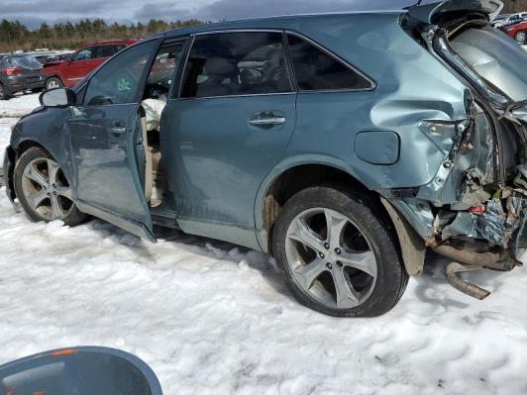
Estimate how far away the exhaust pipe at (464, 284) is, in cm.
294.3
